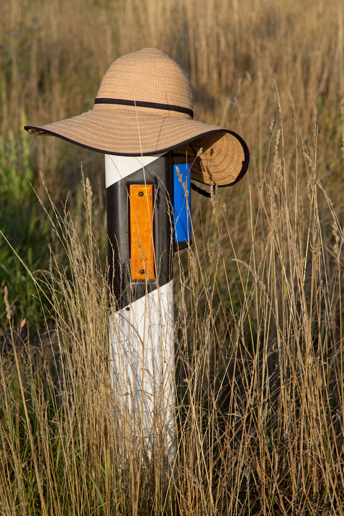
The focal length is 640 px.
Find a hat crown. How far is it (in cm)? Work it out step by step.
Location: (147, 80)
Edge pixels: (105, 74), (191, 87)
Size in the image = √((191 − 105)² + (87 − 74)²) = 87 px
True size ≈ 16.3 cm
Distance from the camera = focal length × true size ÷ size in the image = 640 × 16.3 ÷ 87 = 119.9 cm
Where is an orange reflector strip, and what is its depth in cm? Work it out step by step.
Location: (141, 231)
Edge pixels: (140, 184), (142, 278)
Size in the image = √((142 − 140)² + (278 − 184)²) = 94 px
True size ≈ 17.6 cm
Distance from the camera = focal length × true size ÷ size in the image = 640 × 17.6 ÷ 94 = 119.8 cm
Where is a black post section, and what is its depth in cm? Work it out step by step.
Location: (121, 232)
Edge pixels: (128, 308), (152, 161)
Size in the image = √((152 − 128)² + (308 − 161)²) = 149 px
True size ≈ 28.0 cm
Distance from the camera = focal length × true size ÷ size in the image = 640 × 28.0 ÷ 149 = 120.3 cm
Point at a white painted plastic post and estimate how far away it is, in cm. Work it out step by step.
Location: (140, 322)
Edge pixels: (128, 157), (150, 450)
Size in the image = √((150 − 128)² + (450 − 157)²) = 294 px
True size ≈ 55.5 cm
Distance from the camera = focal length × true size ÷ size in the image = 640 × 55.5 ÷ 294 = 120.8 cm
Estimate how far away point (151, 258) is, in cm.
121.7
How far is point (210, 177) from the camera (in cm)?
136.6
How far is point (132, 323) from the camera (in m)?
1.24
